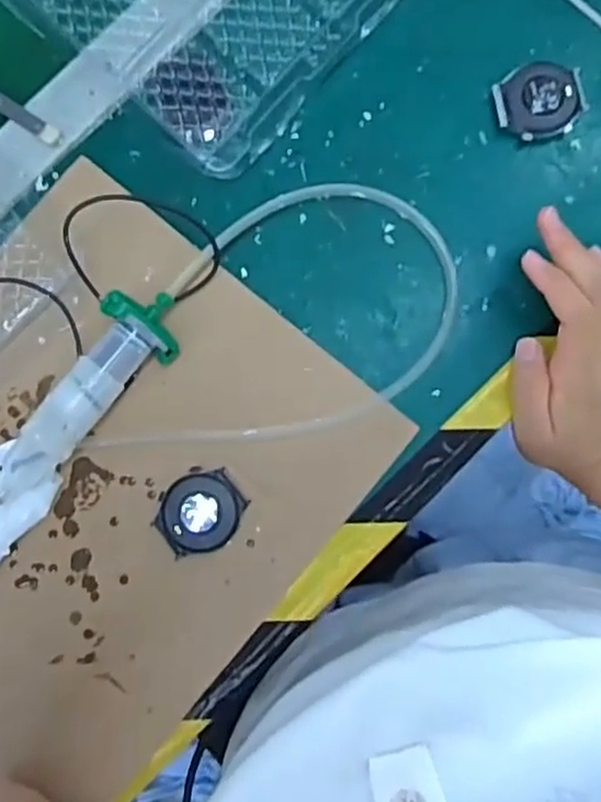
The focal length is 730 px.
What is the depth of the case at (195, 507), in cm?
41.1
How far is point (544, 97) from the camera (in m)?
0.43
